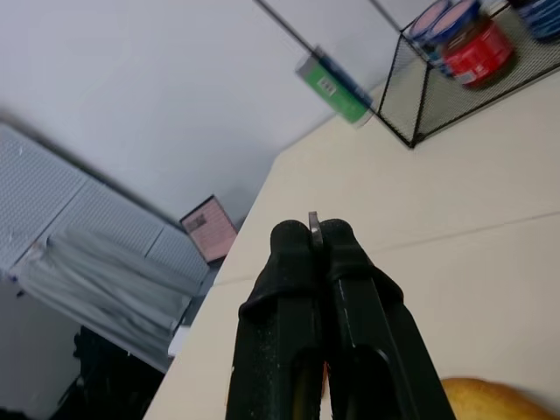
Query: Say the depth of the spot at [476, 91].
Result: 0.383 m
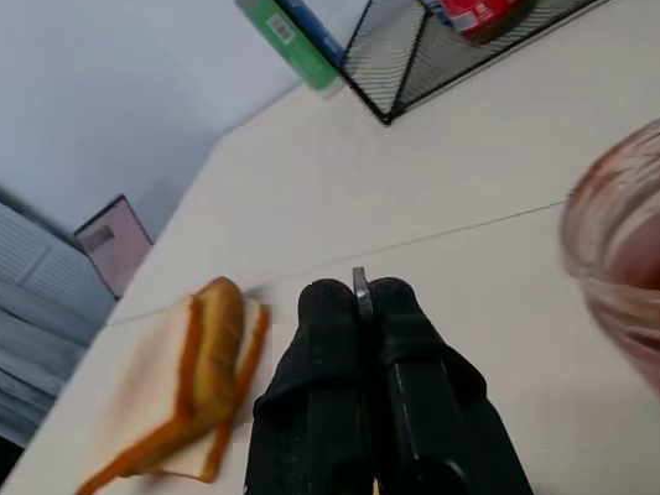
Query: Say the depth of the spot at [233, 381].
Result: 0.304 m
